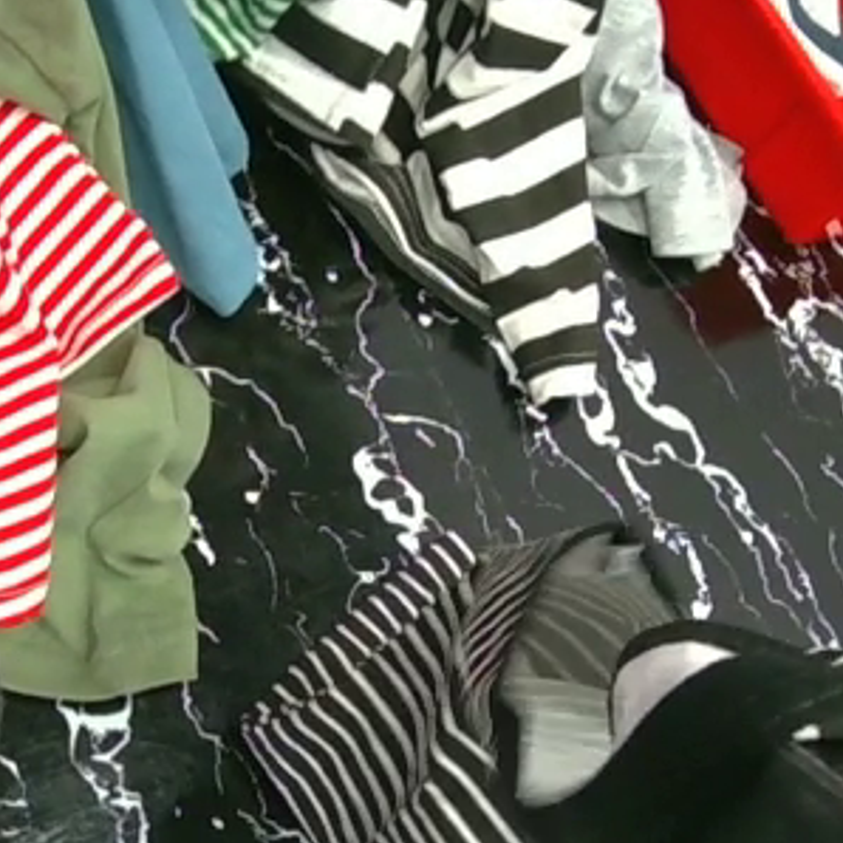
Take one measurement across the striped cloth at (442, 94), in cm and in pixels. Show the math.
Physical size ≈ 16.8 cm
Endpoints: (247, 59), (584, 120)
Size in the image = √((584 - 247)² + (120 - 59)²) = 342 px
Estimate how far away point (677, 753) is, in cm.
12.4
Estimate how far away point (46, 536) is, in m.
0.357
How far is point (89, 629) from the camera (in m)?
0.394
